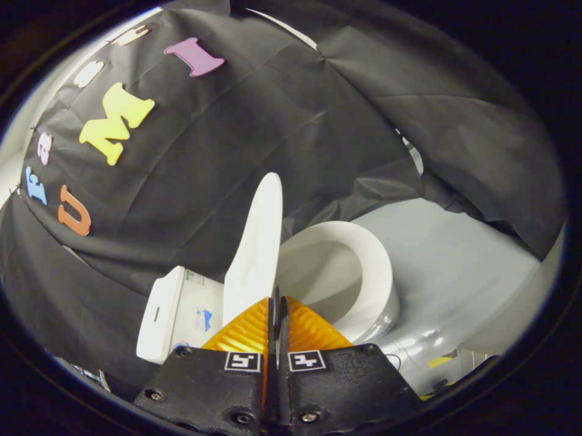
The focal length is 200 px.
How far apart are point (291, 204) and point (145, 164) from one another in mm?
822

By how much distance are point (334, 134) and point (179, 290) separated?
3.201 feet

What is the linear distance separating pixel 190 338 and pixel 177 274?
23.9cm

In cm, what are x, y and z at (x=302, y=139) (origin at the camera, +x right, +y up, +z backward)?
(5.9, 43.5, -87.5)

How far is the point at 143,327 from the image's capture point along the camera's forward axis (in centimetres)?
36.3

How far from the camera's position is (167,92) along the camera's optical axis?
0.524 meters

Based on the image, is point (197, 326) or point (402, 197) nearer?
point (197, 326)

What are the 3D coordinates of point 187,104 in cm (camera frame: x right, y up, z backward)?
(-42.9, 56.3, -60.4)

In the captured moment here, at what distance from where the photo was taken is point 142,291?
105.0 cm

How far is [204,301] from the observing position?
49.3 cm

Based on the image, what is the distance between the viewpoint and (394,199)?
1.041 metres

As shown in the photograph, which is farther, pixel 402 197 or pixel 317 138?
pixel 402 197

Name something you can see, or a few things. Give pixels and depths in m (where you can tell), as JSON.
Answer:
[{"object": "tank", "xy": [170, 315], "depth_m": 0.362}, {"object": "open seat", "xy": [364, 266]}, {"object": "white toilet lid", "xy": [256, 242]}]

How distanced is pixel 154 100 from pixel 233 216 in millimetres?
820

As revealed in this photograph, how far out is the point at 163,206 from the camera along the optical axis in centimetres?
86.2

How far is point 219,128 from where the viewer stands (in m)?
0.733

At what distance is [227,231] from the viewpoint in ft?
3.564

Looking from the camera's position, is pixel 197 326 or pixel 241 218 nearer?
pixel 197 326
